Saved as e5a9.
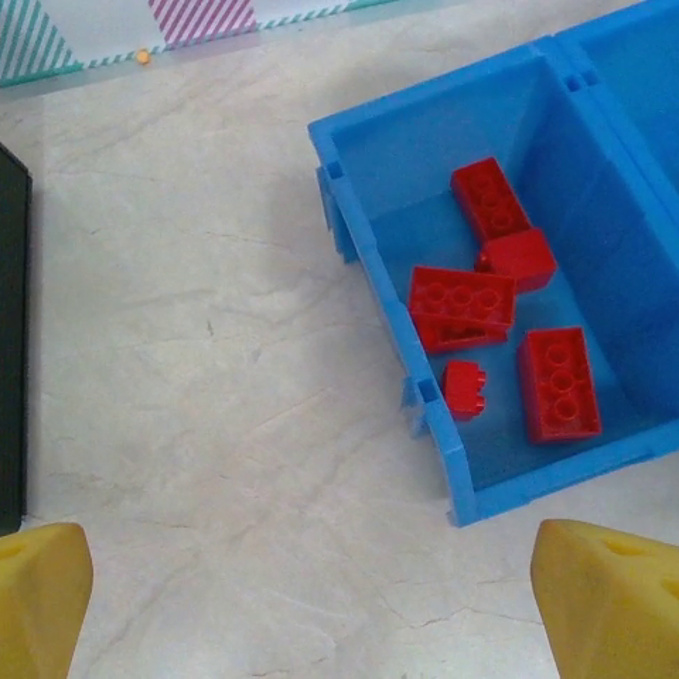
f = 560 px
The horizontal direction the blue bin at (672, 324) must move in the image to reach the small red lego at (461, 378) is left.
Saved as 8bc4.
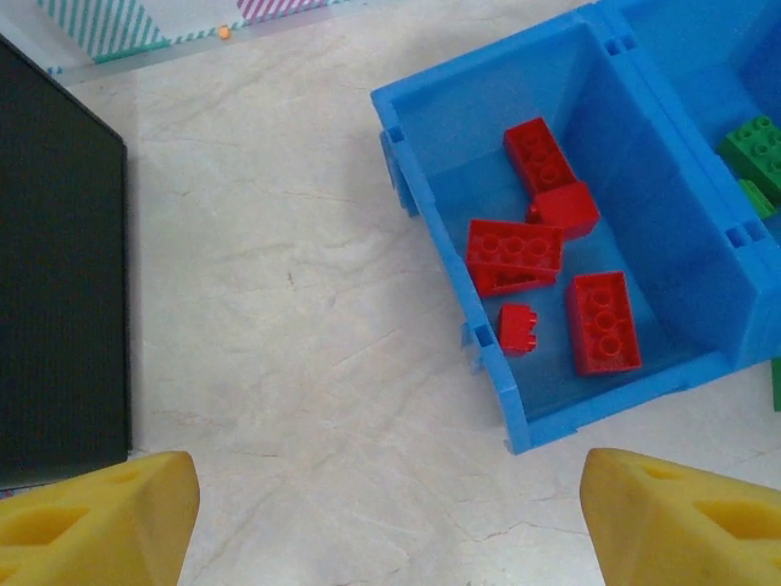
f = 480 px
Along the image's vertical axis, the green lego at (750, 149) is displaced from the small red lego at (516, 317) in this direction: up.
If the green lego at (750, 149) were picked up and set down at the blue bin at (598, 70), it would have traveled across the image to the left.
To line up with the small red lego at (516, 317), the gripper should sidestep right.
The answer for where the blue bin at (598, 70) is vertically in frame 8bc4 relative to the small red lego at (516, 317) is up.
